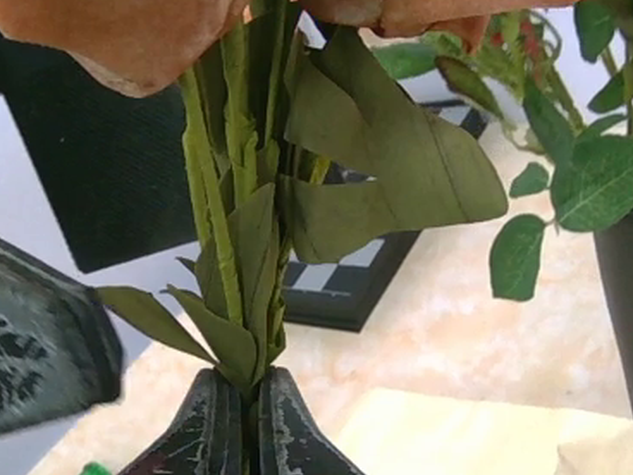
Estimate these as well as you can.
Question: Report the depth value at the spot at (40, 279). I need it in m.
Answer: 0.077 m, roughly.

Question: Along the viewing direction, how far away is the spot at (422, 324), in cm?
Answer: Depth: 66.6 cm.

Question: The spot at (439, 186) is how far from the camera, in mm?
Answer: The depth is 128 mm.

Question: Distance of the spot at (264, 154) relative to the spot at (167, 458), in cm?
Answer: Best guess: 5.0 cm.

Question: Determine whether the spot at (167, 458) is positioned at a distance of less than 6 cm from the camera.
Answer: no

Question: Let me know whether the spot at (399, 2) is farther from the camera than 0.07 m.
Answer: yes

